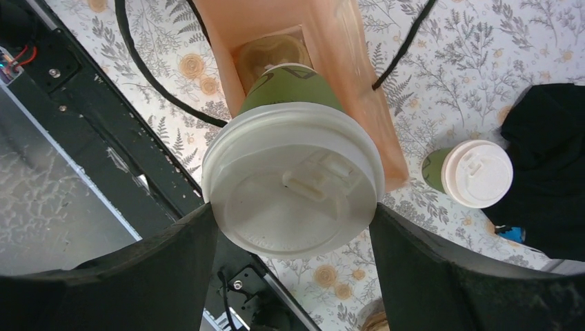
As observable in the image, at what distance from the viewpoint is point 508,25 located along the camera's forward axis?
484mm

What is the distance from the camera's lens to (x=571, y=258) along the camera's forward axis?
1.490ft

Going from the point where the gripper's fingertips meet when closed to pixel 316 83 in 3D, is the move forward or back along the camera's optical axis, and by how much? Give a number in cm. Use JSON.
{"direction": "forward", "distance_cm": 2.8}

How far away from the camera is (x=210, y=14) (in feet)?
0.669

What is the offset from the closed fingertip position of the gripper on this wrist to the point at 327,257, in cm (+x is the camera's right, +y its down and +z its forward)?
(5.4, 13.1, 35.2)

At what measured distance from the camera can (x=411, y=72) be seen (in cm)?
48.5

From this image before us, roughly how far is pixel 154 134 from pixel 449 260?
1.649ft

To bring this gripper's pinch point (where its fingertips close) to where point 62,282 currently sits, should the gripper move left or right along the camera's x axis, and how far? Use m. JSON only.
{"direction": "left", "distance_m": 0.037}

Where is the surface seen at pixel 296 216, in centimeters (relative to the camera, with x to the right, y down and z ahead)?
(0.0, 2.3, 14.5)

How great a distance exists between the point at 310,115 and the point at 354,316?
48.5cm

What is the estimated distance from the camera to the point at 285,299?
50.4 cm

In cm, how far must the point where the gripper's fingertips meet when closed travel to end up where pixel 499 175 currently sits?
34.9

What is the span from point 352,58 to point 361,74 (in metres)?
0.014

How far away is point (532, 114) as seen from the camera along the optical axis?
0.475 m

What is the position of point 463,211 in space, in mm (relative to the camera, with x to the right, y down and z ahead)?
(286, 72, 502)

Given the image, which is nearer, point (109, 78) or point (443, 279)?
point (443, 279)

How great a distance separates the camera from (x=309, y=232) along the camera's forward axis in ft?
0.496

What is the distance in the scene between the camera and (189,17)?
1.542 feet

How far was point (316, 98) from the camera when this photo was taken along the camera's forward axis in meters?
0.153

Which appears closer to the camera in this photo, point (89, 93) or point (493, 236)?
point (89, 93)

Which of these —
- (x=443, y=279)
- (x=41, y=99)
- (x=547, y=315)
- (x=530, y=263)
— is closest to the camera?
(x=547, y=315)

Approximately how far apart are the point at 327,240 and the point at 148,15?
0.489 meters

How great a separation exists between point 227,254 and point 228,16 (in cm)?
38.5

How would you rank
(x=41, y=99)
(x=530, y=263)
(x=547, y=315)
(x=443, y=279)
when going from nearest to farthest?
1. (x=547, y=315)
2. (x=443, y=279)
3. (x=41, y=99)
4. (x=530, y=263)

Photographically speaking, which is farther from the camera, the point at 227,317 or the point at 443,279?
the point at 227,317

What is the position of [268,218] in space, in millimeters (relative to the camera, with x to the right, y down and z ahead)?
(-13, 24, 145)

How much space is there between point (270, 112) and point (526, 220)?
50.5 centimetres
